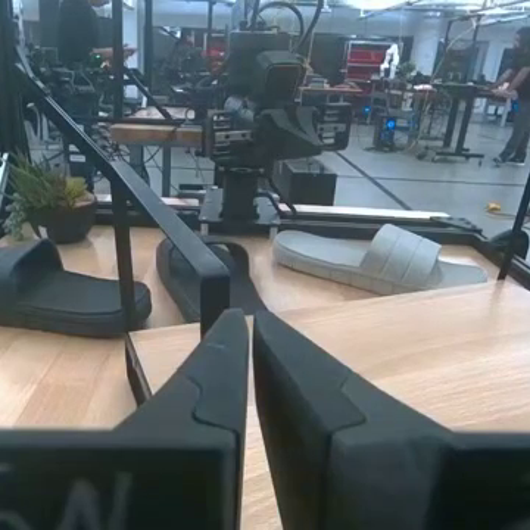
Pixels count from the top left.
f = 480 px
Operator: left or right of the gripper, the black slide @ x=8, y=287?
a) right
b) left
Robot: b
Operator: I'd like the distance from the camera to the black slide @ x=8, y=287.
a) 67.2 centimeters
b) 45.3 centimeters
Robot: b
